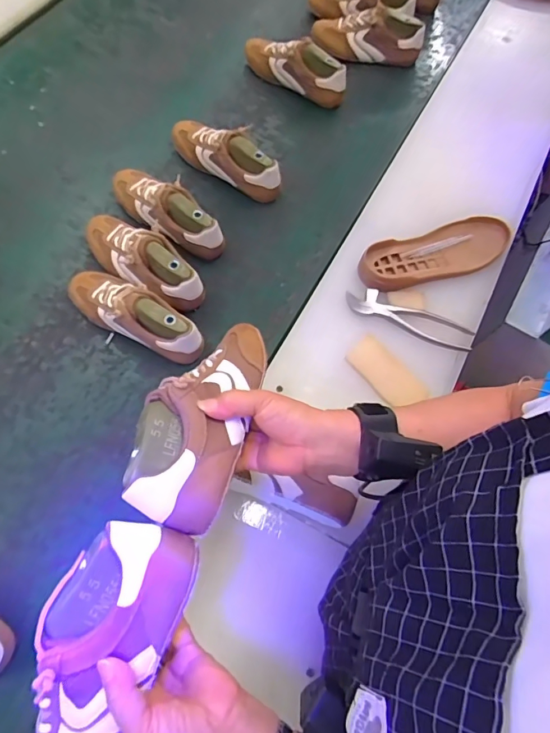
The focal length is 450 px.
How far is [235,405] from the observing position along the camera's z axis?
0.396 metres

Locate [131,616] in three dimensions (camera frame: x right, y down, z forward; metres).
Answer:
(-0.104, 0.181, 0.326)

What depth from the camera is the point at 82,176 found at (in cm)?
85.2

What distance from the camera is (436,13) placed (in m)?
1.093

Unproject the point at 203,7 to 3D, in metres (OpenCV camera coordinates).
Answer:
(-0.175, -0.878, 1.101)

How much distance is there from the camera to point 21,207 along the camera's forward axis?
0.806 meters

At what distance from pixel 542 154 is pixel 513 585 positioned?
3.207 ft

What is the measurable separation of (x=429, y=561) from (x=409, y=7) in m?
1.162

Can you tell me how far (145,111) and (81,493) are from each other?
75.6 cm

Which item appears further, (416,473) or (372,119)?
(372,119)

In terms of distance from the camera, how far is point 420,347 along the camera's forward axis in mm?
662

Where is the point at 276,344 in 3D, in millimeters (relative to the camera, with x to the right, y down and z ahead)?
(2, -33, 697)

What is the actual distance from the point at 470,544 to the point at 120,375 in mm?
563

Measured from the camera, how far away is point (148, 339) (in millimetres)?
664

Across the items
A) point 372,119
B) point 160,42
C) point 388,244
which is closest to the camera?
point 388,244

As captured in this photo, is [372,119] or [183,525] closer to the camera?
[183,525]

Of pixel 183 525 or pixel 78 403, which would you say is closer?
pixel 183 525

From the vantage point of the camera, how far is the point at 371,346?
0.660 meters

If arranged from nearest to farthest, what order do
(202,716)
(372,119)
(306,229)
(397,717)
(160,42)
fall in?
(397,717) < (202,716) < (306,229) < (372,119) < (160,42)

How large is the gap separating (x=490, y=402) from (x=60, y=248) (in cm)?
71.4

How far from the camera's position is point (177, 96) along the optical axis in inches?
36.78

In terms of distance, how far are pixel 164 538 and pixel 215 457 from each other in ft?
0.240

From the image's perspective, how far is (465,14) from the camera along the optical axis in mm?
1077
